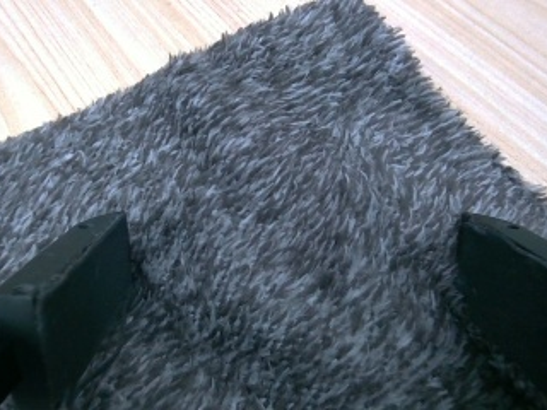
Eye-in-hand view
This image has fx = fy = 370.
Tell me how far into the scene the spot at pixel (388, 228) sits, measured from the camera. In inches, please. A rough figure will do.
~4 inches
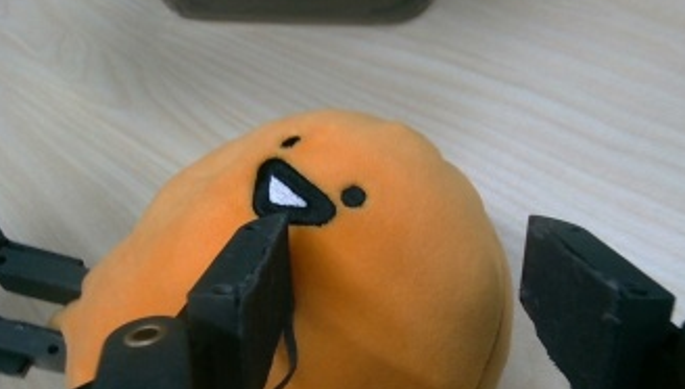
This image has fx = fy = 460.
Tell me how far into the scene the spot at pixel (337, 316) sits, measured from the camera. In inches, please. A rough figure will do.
~4 inches
